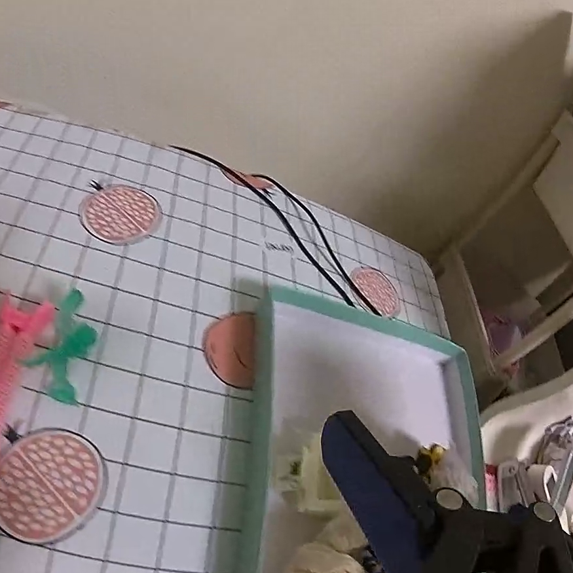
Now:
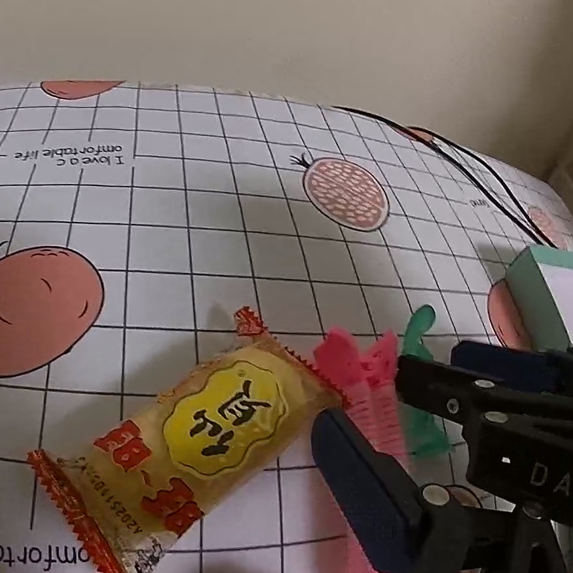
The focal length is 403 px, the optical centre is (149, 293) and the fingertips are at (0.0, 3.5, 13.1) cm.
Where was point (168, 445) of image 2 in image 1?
out of view
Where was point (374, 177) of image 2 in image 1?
[159, 206]
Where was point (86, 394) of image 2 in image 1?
out of view
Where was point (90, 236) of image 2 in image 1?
out of view
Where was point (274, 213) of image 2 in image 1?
[43, 218]
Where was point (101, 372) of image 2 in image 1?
out of view
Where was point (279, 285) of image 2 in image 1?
[11, 262]
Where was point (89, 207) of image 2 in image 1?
out of view
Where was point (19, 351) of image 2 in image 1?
out of view
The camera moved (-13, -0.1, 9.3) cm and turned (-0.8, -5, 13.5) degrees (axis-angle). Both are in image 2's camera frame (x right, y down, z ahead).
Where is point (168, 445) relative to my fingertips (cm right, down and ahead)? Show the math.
In image 1: out of view, so can't triangulate
Depth ≈ 10.9 cm
Right of the camera ≈ 0.6 cm
Down from the camera ≈ 4.3 cm
From the fingertips = (right, down, depth) - fingertips = (0.6, 4.3, 10.9) - (0.0, 3.5, 13.1) = (0.6, 0.8, -2.2) cm
Would closing now pinch that exact spot? yes
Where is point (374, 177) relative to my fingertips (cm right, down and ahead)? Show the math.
In image 1: (159, 206)
Lens distortion: too large to triangulate
Depth ≈ 22.8 cm
Right of the camera ≈ 14.9 cm
Down from the camera ≈ -7.7 cm
From the fingertips = (right, down, depth) - fingertips = (14.9, -7.7, 22.8) - (0.0, 3.5, 13.1) = (14.9, -11.2, 9.7) cm
Would closing now pinch that exact spot? no
